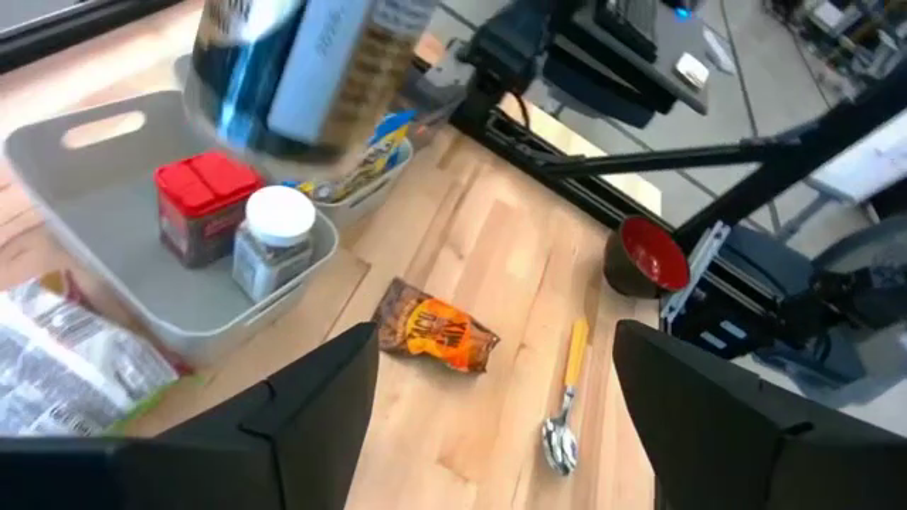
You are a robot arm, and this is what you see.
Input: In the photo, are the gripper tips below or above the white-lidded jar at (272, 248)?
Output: The gripper tips appear below the white-lidded jar at (272, 248) in the photo.
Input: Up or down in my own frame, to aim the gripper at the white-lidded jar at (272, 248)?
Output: For pointing at the white-lidded jar at (272, 248), the required vertical shift in the gripper's own frame is down.
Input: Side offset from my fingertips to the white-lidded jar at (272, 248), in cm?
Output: That's 14.0 cm to the left.
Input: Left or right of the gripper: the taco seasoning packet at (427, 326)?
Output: Left!
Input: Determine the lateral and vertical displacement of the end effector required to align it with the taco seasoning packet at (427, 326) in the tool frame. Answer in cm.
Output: It's 4.0 cm to the left and 15.4 cm down in the gripper's frame.
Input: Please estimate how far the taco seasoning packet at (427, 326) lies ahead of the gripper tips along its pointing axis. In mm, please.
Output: 293 mm ahead.
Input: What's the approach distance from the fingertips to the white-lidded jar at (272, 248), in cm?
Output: Approx. 20.7 cm.
